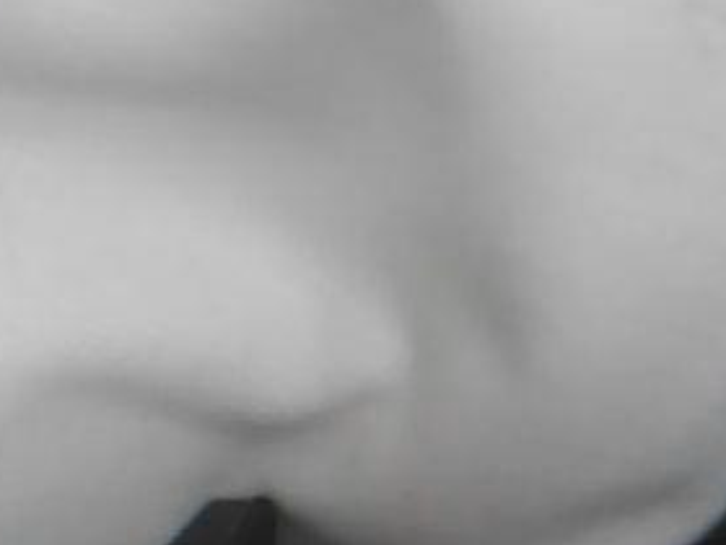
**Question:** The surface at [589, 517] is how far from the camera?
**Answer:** Around 0.113 metres.

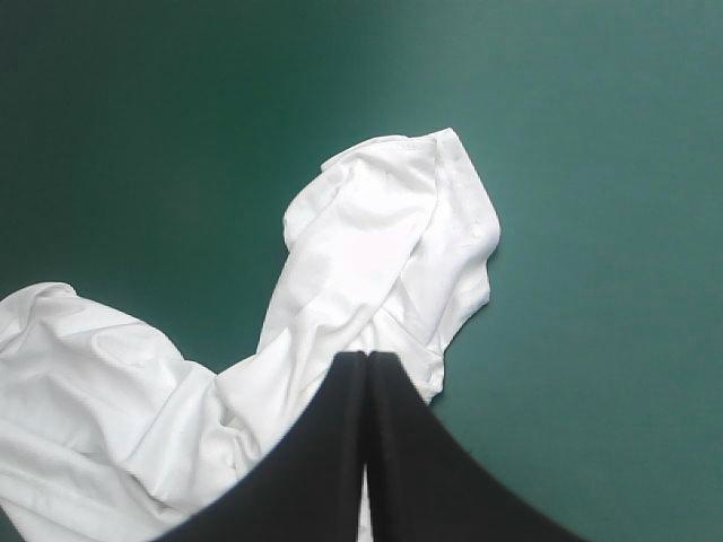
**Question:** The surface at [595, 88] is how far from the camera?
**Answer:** Around 0.465 metres.

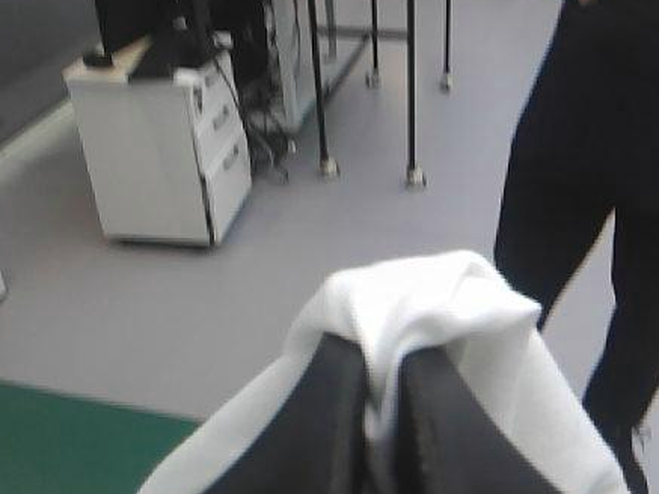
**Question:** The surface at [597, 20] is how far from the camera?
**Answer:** Around 1.123 metres.

